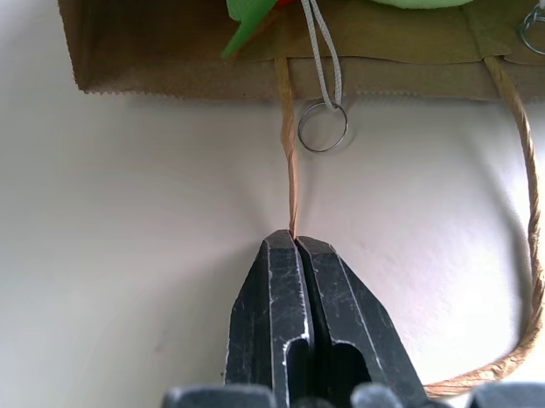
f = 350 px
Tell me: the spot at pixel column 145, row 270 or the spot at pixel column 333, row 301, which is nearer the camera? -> spot at pixel column 333, row 301
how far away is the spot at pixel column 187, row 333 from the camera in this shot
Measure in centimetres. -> 9.5
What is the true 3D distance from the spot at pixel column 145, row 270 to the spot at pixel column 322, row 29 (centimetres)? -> 9.4
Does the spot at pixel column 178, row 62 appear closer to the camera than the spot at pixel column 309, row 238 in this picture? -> No
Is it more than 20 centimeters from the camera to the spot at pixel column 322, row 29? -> No
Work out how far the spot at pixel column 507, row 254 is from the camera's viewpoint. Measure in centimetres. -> 10.4
